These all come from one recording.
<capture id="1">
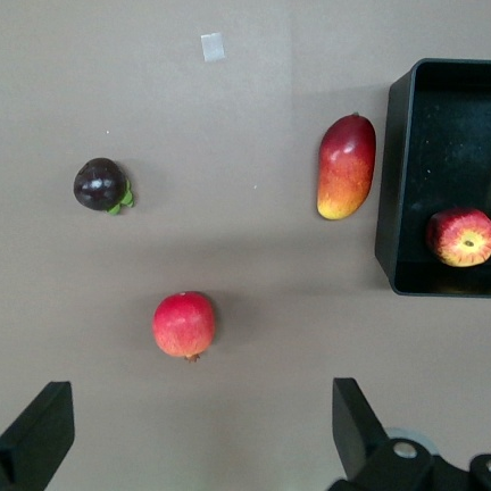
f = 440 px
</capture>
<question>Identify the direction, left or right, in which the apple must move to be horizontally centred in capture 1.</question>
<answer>left</answer>
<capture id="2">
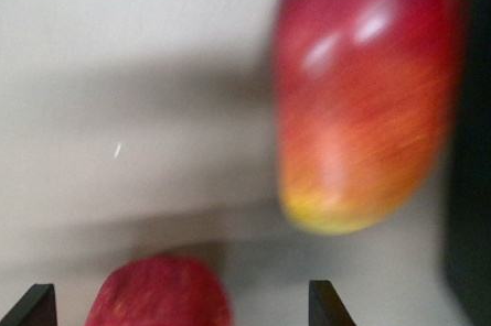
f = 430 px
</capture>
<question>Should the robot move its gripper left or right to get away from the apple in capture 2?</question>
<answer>right</answer>
